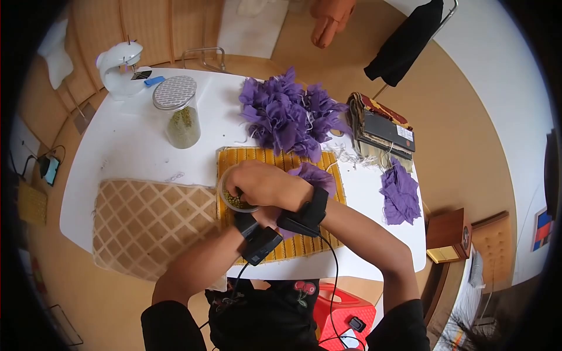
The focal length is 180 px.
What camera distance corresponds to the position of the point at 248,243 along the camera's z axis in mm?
282

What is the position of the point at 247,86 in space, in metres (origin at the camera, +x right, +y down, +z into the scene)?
(-0.087, -0.212, 0.389)

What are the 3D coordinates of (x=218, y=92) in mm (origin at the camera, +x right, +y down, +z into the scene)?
(-186, -230, 447)

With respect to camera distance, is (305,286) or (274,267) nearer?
(274,267)

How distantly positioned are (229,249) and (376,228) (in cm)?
24.9

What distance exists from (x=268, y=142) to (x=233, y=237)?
0.229 metres

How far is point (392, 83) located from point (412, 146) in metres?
0.477

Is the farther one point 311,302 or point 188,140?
point 311,302

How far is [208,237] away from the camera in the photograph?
311 mm

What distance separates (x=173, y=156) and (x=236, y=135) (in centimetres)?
16.0

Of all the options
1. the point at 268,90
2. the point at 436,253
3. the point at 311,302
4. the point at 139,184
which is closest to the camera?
the point at 139,184

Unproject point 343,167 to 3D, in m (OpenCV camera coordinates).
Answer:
(0.163, -0.018, 0.474)

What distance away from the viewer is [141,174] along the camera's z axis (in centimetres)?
30.7

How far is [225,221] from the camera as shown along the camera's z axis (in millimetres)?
335

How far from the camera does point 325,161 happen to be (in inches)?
18.19

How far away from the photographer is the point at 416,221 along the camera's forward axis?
0.479 m

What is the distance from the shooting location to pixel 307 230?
0.287m

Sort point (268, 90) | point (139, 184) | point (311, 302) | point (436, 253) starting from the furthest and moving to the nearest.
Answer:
point (436, 253) > point (311, 302) > point (268, 90) > point (139, 184)

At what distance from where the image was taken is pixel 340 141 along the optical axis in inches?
19.81

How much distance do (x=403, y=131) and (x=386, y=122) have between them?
88 mm

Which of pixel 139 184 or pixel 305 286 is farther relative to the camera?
pixel 305 286

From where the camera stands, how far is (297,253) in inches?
13.89

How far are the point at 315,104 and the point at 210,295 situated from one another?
65.9cm
